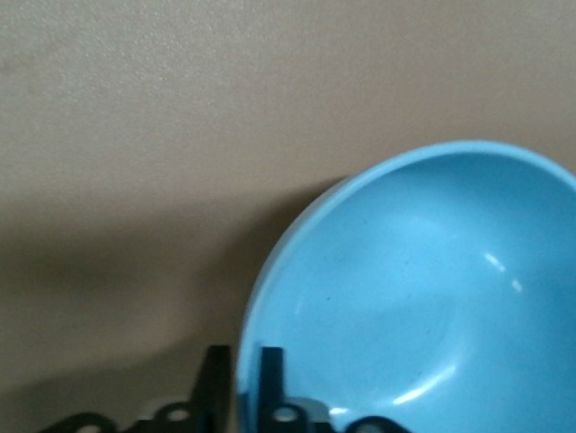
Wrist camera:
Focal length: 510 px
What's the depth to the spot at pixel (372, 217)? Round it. 18 centimeters
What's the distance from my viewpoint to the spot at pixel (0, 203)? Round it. 15 centimeters
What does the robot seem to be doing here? The gripper seems to be grasping, or about to grasp, the bowl by its rim.
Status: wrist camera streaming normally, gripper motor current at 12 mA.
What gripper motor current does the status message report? 12 mA
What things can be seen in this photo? A blue bowl, a plain beige surface and the black fingers of a gripper are in view.
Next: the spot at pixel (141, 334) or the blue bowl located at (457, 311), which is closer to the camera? the spot at pixel (141, 334)
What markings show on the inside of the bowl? Shiny white highlights and a few tiny dark specks.
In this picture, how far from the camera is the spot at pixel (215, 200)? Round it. 18 centimeters
